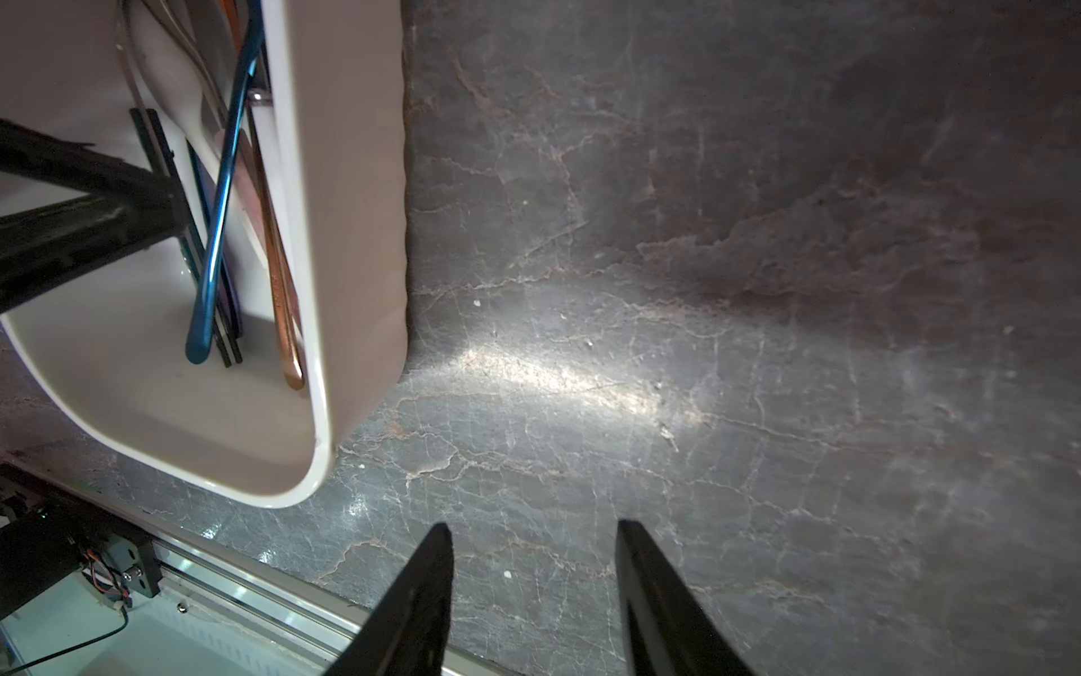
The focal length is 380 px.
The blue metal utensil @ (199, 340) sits 17.9 cm from the camera.
